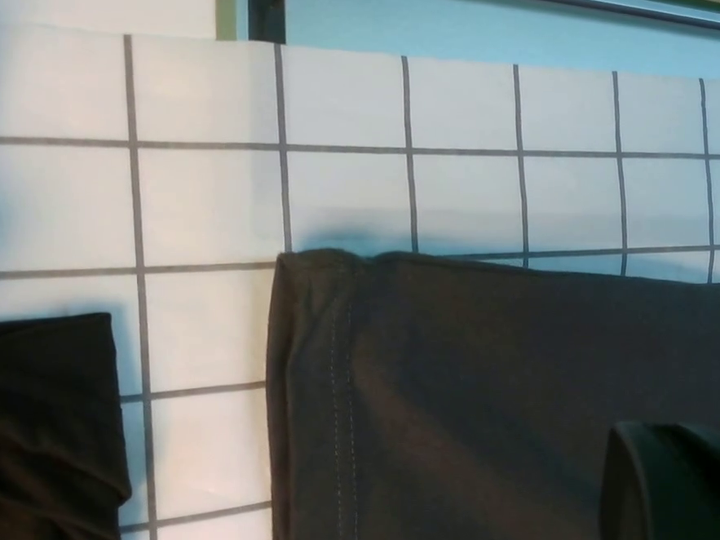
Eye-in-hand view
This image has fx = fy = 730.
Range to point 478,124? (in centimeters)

About 26.6 centimeters.

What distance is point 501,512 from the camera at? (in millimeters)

Approximately 256 millimeters.

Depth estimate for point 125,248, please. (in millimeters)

Close to 221 millimeters.

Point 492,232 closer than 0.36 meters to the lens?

Yes

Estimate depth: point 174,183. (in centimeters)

About 22.6 centimeters from the camera.

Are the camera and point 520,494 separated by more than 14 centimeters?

Yes

